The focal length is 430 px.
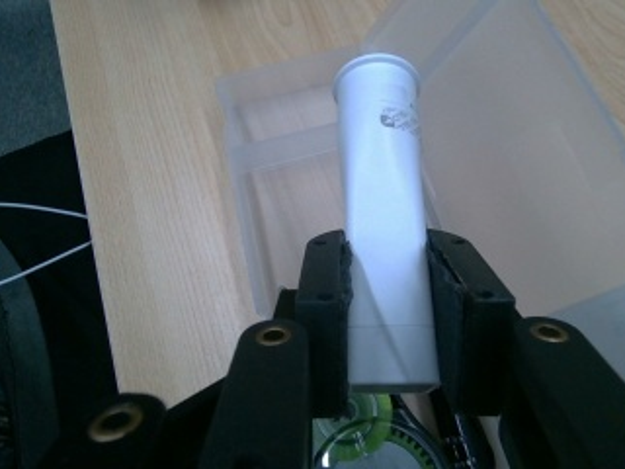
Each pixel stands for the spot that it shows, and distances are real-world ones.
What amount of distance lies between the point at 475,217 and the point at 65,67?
9.17 inches

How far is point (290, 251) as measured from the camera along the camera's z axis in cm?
18.6

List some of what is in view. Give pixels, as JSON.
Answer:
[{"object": "white tube", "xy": [381, 196]}]

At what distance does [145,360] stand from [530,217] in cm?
17.2

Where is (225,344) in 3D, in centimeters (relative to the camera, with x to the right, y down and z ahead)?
(-3.4, 4.4, 17.4)

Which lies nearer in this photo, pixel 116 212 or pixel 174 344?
pixel 174 344

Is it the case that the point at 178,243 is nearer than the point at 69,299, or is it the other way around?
the point at 178,243

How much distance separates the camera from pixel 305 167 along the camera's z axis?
0.202 meters

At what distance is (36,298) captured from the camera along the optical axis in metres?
0.271

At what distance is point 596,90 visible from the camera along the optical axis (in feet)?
0.646

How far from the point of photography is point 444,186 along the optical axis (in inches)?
7.44

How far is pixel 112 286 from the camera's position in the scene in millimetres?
190

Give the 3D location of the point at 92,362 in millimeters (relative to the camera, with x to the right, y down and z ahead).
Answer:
(-127, 75, 258)

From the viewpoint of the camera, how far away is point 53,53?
119.6cm

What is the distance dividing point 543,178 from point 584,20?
10.6 centimetres

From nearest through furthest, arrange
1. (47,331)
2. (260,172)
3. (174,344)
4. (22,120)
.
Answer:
1. (174,344)
2. (260,172)
3. (47,331)
4. (22,120)

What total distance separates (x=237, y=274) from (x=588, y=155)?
169 millimetres

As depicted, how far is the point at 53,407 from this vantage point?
240 mm
